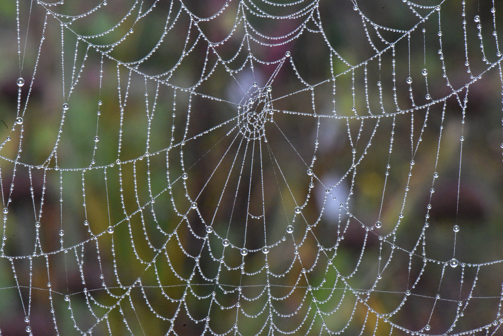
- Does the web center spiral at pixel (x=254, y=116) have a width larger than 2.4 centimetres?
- No.
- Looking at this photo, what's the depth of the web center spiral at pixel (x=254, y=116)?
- 29.2 centimetres.
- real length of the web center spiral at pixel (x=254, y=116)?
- 2.2 centimetres.
